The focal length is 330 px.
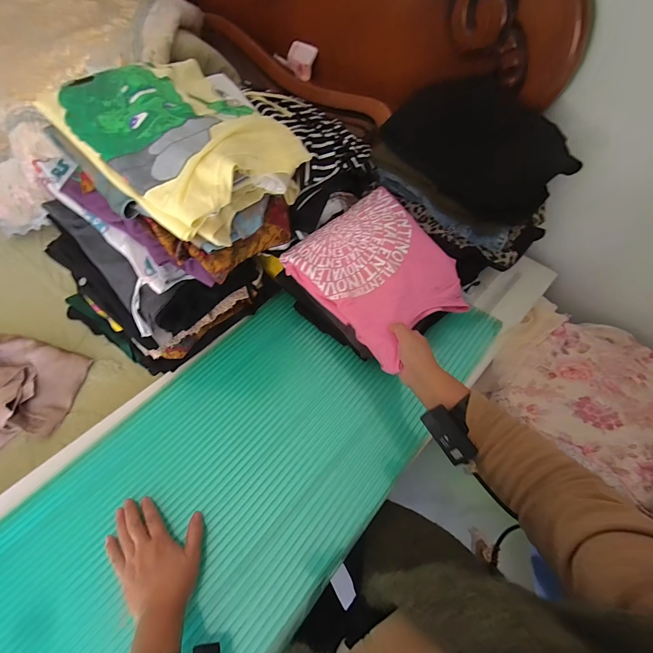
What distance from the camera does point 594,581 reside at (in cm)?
24.1

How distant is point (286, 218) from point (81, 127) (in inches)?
12.19

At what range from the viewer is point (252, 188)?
513 mm

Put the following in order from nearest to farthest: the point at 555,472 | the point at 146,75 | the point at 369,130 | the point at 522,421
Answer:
the point at 555,472, the point at 146,75, the point at 522,421, the point at 369,130

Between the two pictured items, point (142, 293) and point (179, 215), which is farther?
point (142, 293)

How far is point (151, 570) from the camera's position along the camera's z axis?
411mm

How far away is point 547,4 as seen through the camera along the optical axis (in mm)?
536

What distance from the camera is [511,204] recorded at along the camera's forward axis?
0.66 metres

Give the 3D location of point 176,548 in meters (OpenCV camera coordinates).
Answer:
(-0.202, 0.299, 0.436)

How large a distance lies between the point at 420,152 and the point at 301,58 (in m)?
0.41

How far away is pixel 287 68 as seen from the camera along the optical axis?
0.85 metres

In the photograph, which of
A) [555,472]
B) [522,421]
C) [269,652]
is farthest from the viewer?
[522,421]

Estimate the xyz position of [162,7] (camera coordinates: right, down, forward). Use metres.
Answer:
(-0.338, -0.656, 0.694)

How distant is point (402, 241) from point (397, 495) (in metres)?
0.84

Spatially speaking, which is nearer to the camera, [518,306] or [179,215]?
[179,215]

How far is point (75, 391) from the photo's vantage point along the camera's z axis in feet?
2.08

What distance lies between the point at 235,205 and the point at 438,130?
52.7 centimetres

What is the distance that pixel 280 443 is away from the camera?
21.93 inches

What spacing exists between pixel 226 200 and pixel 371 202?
13.24 inches

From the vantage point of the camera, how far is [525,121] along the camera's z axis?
0.63 meters

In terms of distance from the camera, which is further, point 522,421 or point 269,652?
point 522,421

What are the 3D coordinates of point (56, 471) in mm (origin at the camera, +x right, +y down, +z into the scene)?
(-434, 233, 518)

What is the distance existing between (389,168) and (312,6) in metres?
0.51
